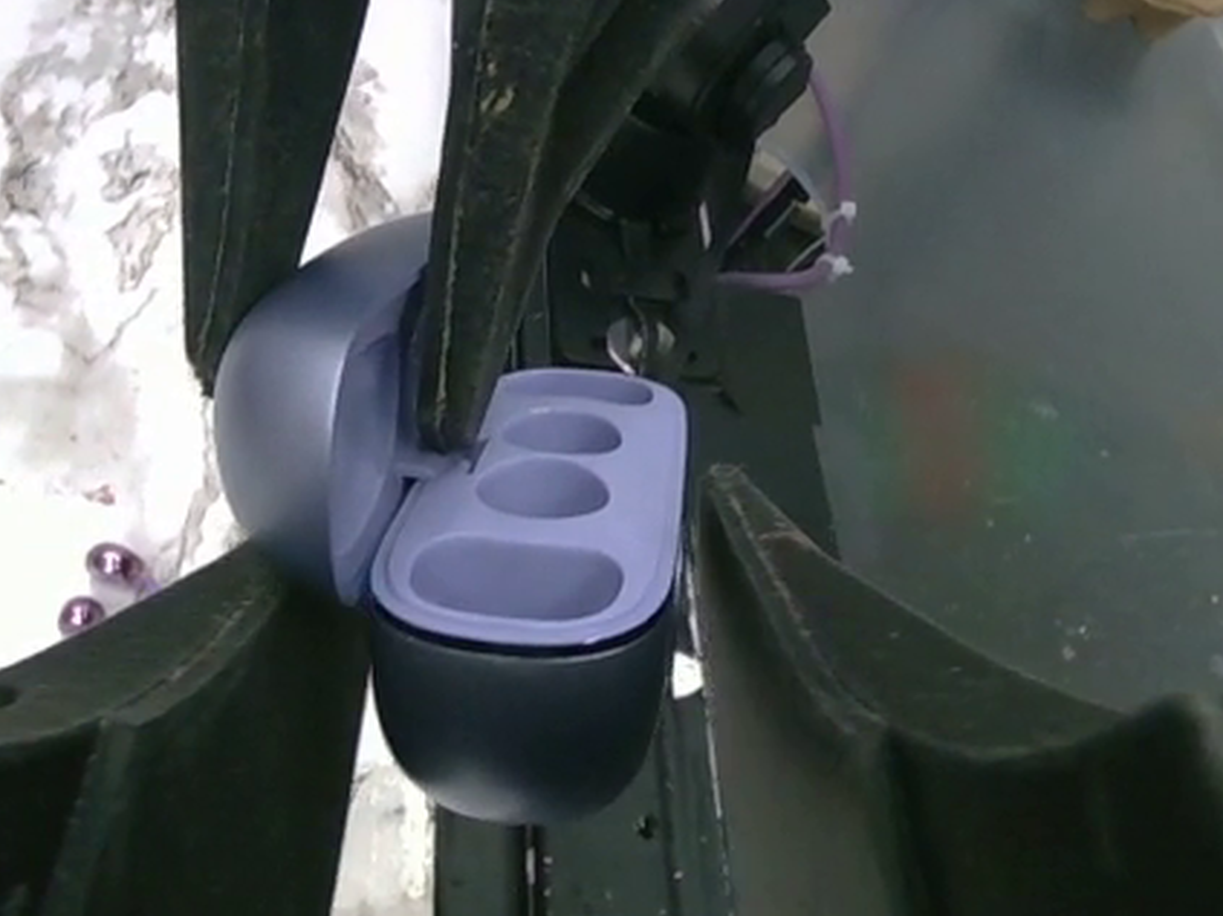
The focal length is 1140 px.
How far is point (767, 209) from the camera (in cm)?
52.7
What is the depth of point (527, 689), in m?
0.09
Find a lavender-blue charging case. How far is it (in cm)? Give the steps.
Location: (510, 564)
Endpoints: (324, 257), (647, 744)
Size in pixels = sqrt((647 - 324)^2 + (744 - 257)^2) = 584 px
Actual size ≈ 5.3 cm
Depth = focal length * actual size / size in pixels = 1140 * 5.3 / 584 = 10.3 cm
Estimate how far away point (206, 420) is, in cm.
37.9
